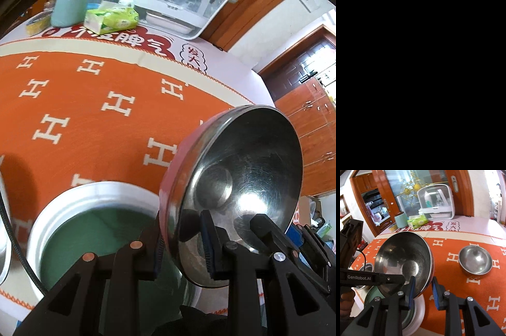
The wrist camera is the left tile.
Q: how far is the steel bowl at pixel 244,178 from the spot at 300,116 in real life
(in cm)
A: around 203.2 cm
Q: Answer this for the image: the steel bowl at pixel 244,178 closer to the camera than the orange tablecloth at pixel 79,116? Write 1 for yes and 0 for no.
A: 1
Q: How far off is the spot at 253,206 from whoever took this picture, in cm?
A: around 13.3 cm
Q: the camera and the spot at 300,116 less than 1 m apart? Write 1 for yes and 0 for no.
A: 0
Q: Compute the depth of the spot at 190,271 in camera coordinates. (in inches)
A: around 3.4 in
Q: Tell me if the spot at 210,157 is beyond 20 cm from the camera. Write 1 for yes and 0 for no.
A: 0
